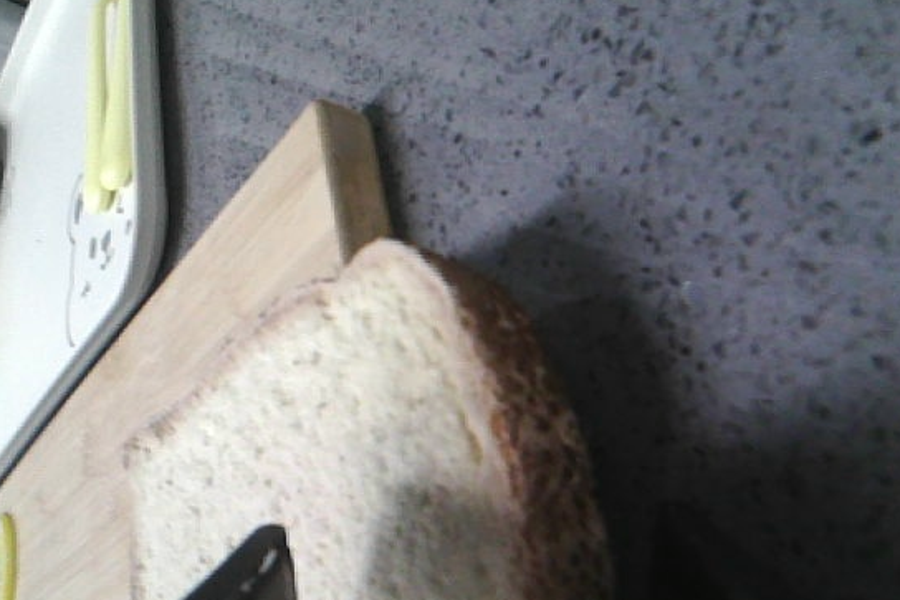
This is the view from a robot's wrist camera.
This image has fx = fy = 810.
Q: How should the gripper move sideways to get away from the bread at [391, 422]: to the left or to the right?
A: right
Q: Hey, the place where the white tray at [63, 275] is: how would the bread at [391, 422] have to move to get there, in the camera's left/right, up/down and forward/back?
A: left by 18.5 cm; up by 5.0 cm; forward by 27.0 cm
